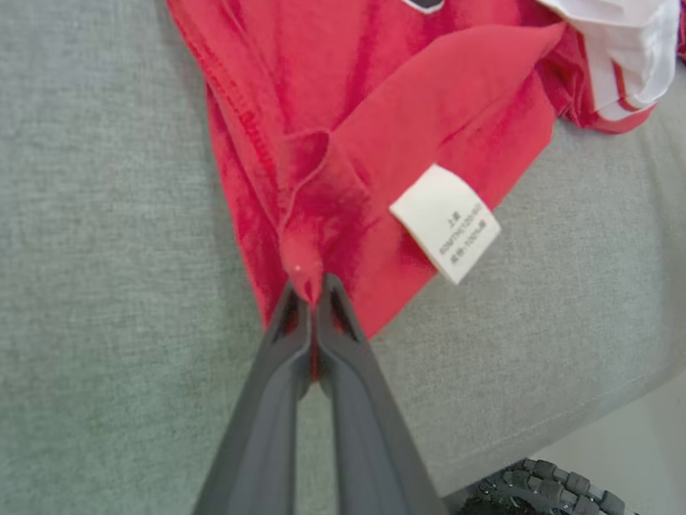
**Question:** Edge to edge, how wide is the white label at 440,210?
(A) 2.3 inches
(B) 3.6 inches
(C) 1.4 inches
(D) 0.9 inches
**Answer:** C

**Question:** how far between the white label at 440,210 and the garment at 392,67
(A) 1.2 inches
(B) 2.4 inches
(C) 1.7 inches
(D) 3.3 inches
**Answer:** B

